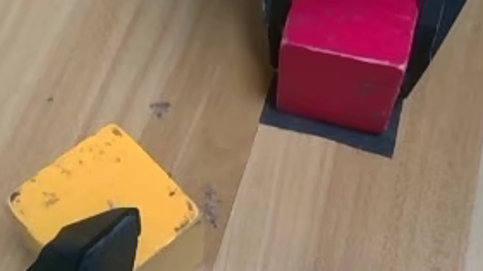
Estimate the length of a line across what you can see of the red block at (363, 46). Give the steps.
Actual size ~ 3.9 cm
Opposite edges: (284, 29), (408, 56)
Size in the image = sqrt((408 - 284)**2 + (56 - 29)**2) = 127 px
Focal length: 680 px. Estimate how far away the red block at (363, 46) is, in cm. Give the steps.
Depth = focal length * actual size / size in the image = 680 * 3.9 / 127 = 20.9 cm
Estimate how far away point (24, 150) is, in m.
0.23
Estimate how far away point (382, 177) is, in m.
0.23
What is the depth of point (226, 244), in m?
0.22
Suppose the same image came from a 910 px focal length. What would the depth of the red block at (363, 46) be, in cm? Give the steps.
Depth = focal length * actual size / size in the image = 910 * 3.9 / 127 = 27.9 cm
